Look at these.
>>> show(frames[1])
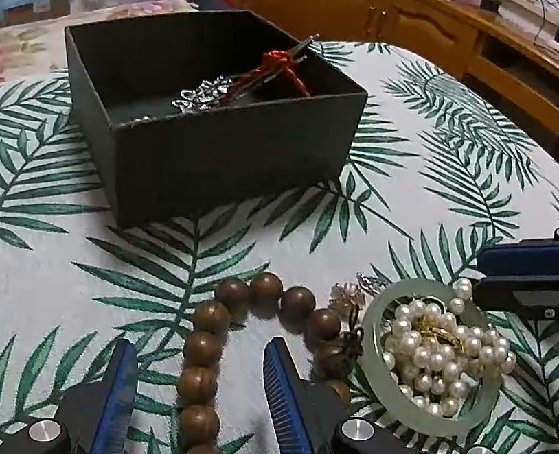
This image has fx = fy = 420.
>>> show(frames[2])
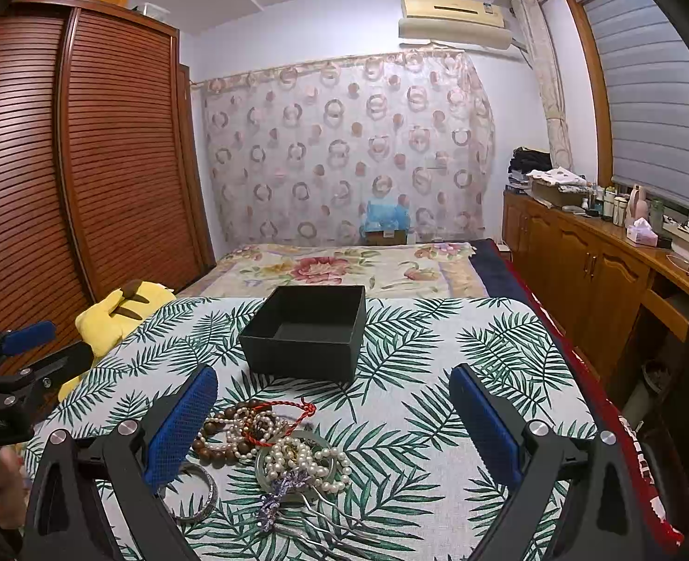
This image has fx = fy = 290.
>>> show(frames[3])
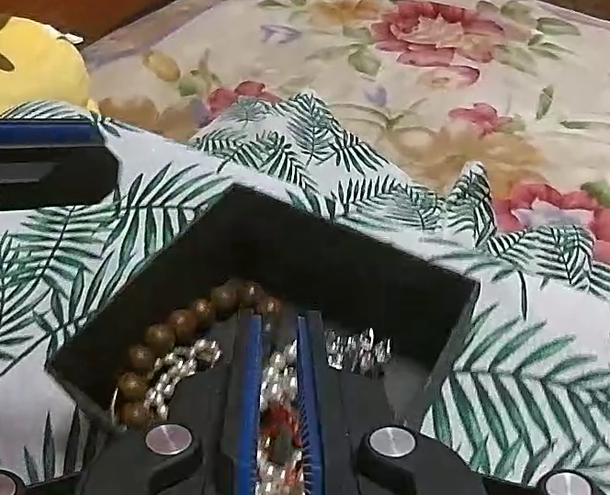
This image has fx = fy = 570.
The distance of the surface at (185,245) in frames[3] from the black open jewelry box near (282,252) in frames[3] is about 4.7 centimetres.
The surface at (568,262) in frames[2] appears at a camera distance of 119.5 centimetres.
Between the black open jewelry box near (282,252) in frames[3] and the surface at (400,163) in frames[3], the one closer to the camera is the black open jewelry box near (282,252) in frames[3].
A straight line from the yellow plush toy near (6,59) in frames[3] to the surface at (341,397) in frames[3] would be 74.0 centimetres long.
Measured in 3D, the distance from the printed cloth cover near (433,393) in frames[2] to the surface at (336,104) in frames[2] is 215.8 centimetres.
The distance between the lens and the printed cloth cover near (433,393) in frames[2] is 27.4 centimetres.
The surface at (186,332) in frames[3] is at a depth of 26.0 centimetres.
